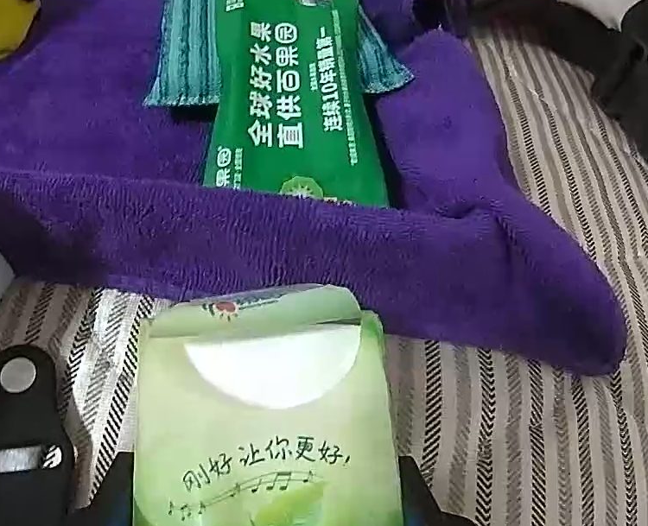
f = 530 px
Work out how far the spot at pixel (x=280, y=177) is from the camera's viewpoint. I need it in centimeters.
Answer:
That's 15.2 cm.
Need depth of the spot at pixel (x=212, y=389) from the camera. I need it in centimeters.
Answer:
Close to 10.1 cm.
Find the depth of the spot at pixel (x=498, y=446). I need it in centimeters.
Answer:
I'd say 12.8 cm.
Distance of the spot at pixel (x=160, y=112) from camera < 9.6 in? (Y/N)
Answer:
Y
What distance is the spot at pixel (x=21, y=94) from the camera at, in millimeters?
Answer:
188 mm or so.
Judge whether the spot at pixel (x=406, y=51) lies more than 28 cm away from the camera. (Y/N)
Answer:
N
